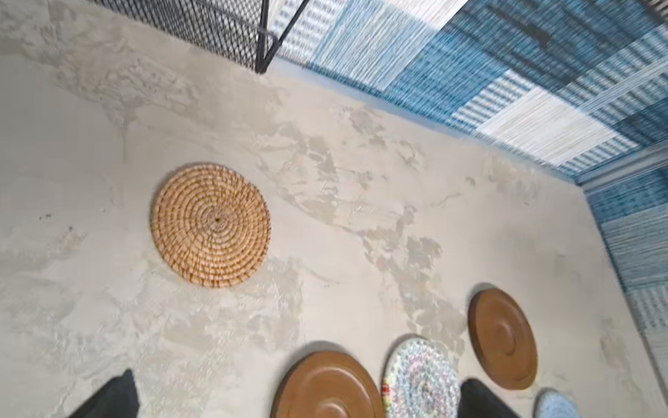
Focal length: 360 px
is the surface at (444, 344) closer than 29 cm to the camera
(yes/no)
No.
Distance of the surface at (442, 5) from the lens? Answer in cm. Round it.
43
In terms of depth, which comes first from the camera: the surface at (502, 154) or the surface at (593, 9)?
surface at (593, 9)
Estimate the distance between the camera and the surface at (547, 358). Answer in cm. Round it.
50
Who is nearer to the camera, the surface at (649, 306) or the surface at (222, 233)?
surface at (222, 233)
